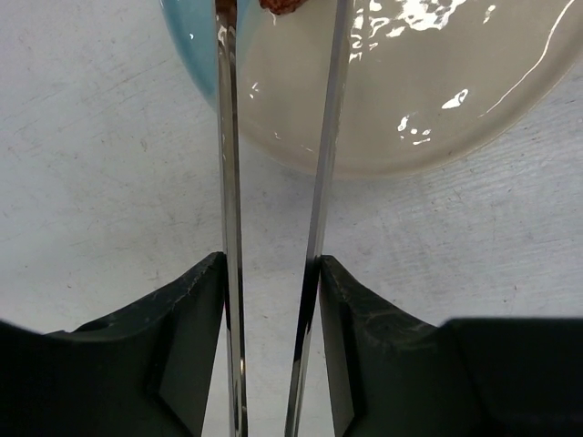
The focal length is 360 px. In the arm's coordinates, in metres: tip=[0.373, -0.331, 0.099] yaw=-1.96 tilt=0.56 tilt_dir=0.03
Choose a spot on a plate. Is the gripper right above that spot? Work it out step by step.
Plate: pixel (446, 73)
Where the gripper would land: (310, 200)
Gap right in the picture ≈ 0.068 m
Gap up in the picture ≈ 0.074 m
Picture right, in the arm's axes = (cos(yaw), sin(yaw)) = (cos(-1.96), sin(-1.96)) = (-0.379, -0.925)
Picture up, in the arm's axes = (-sin(yaw), cos(yaw)) = (0.925, -0.379)
Move = gap right × picture right + gap up × picture up = 0.068 × (-0.379, -0.925) + 0.074 × (0.925, -0.379) = (0.043, -0.091) m
New position = tip + move = (0.373, -0.331) + (0.043, -0.091) = (0.416, -0.422) m
Length of the move = √(0.043² + (-0.091)²) = 0.101 m
Lined up (within 0.02 m)? 0.101 ≥ 0.02, so no
